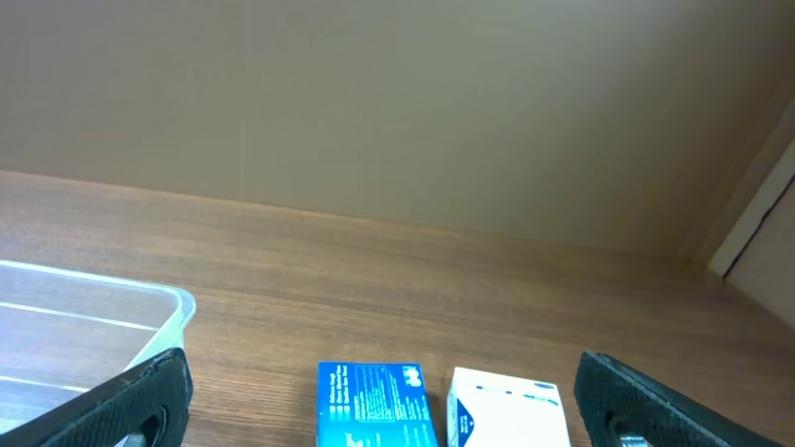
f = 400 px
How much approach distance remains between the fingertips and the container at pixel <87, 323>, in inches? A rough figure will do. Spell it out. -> Six inches.
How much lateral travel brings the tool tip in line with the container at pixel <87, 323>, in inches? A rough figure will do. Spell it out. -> Left by eight inches.
